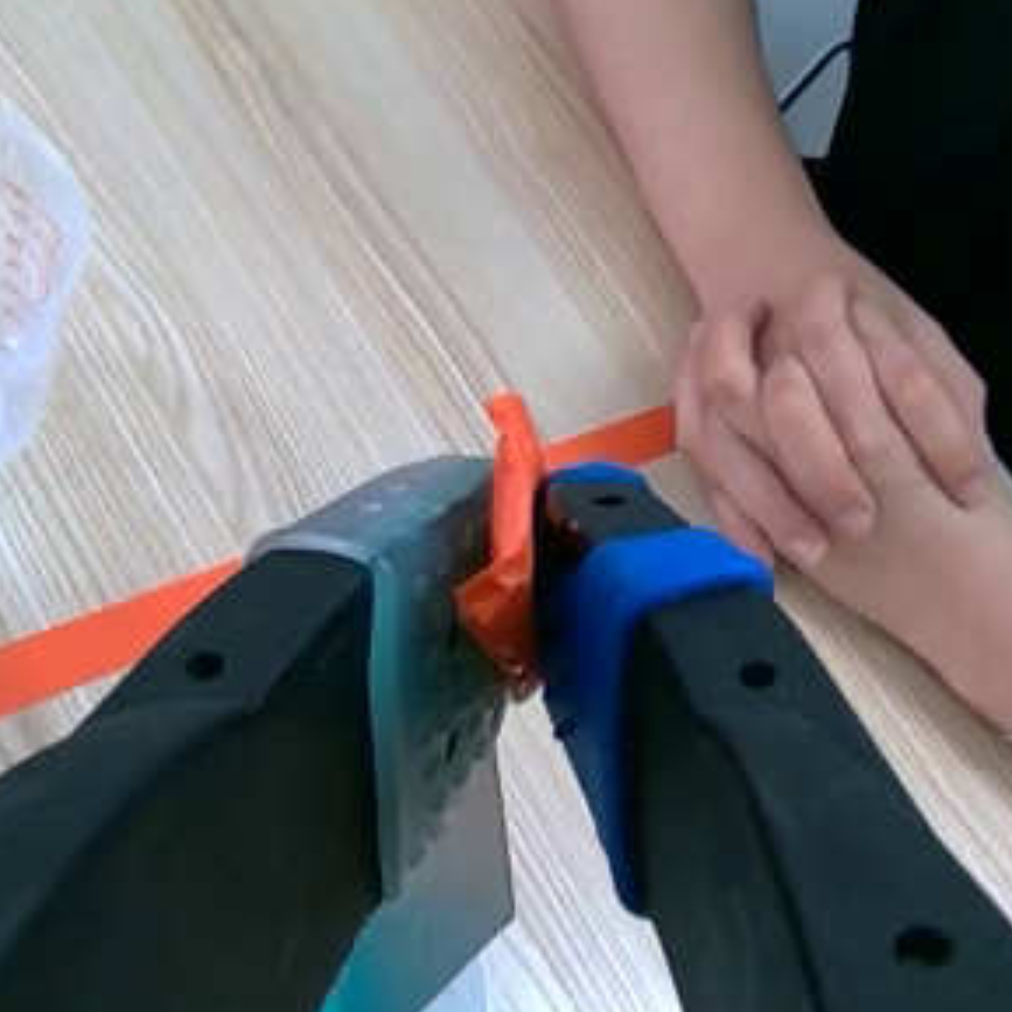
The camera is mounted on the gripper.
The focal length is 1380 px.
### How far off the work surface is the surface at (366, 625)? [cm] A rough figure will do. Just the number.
30

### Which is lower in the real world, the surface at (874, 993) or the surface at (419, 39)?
surface at (419, 39)

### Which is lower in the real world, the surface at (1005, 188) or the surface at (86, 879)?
surface at (1005, 188)

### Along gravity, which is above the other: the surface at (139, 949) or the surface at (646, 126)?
surface at (139, 949)

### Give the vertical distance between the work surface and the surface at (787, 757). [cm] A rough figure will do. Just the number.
33

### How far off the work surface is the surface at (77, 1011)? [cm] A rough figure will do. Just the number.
32

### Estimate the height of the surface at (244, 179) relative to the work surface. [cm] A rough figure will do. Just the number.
0

